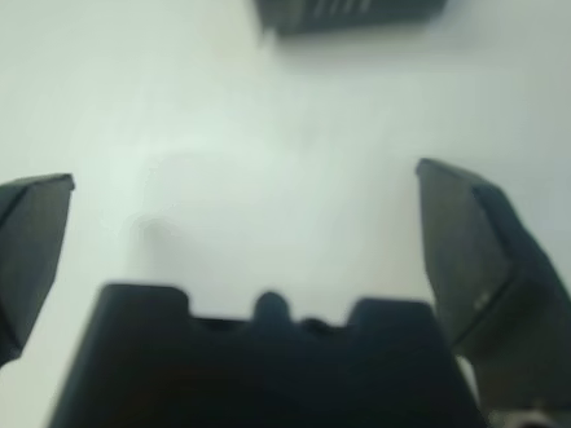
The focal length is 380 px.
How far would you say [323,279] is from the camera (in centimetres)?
39.6

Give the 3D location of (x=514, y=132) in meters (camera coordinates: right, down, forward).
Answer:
(0.208, -0.075, 0.377)

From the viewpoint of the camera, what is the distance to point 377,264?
39.0 cm

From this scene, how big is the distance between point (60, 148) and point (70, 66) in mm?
94

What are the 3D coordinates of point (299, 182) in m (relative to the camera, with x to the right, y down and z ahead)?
(0.014, -0.032, 0.397)

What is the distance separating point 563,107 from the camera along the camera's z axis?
373 millimetres

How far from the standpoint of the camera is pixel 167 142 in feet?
1.344

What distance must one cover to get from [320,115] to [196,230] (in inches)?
6.99

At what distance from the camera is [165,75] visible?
1.335ft

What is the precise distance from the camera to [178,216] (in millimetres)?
411

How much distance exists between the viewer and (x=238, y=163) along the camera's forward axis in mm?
403

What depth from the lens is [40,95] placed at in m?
0.422

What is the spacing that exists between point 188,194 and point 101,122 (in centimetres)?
13.2

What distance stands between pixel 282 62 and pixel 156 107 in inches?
5.69

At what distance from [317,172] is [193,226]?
14.5 cm

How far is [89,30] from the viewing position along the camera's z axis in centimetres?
41.3

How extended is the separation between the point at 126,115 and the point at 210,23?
13.4 cm

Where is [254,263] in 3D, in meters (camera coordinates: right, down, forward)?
(-0.033, 0.052, 0.403)
